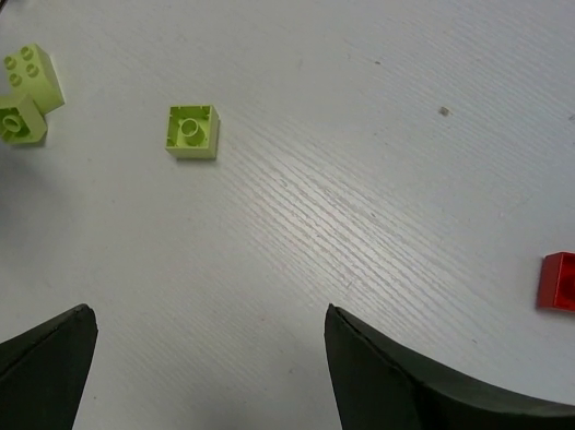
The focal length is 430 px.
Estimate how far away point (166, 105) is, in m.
0.324
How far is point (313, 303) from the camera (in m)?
0.285
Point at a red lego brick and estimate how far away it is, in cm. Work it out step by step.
Location: (559, 272)
Edge pixels: (556, 253), (556, 309)
Apparent size = 309 − 253 = 56 px
Real size ≈ 3.2 cm
Depth = focal length × real size / apparent size = 430 × 3.2 / 56 = 24.6 cm
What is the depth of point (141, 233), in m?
0.319
